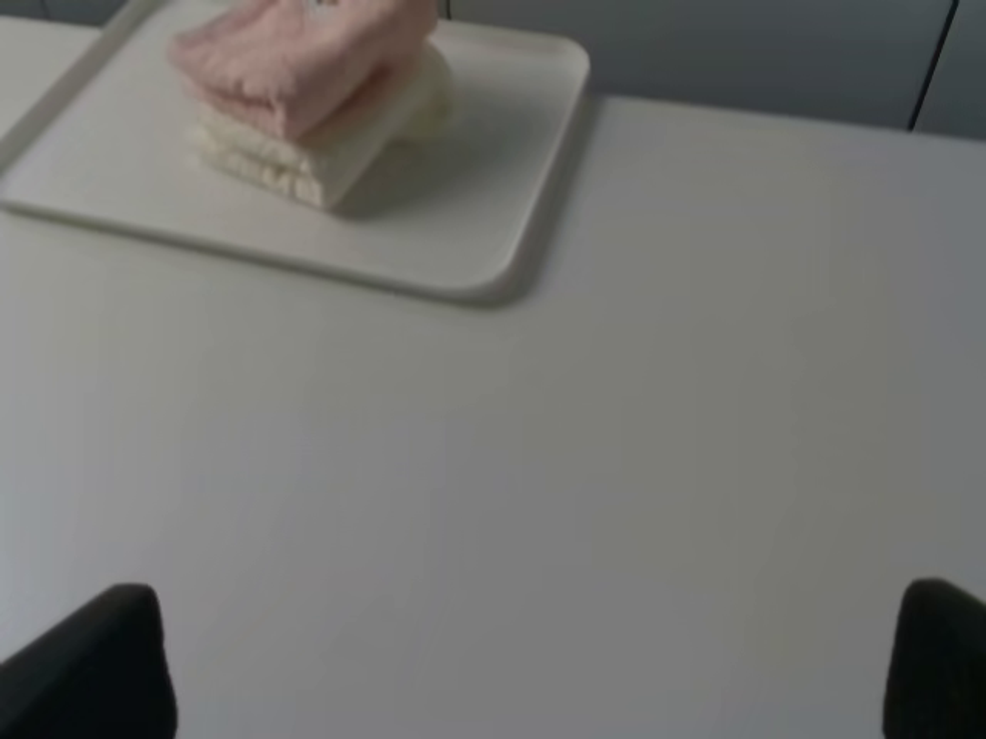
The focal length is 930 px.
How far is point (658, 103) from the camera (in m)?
0.68
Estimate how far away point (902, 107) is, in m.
0.71
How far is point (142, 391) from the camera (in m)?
0.52
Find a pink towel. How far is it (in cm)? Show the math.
Position in the image: (279, 65)
Edge pixels: (181, 70), (405, 70)
Size in the image = 405 - 181 = 224 px
True size ≈ 14.1 cm
Distance = focal length · true size / size in the image = 930 · 14.1 / 224 = 58.5 cm
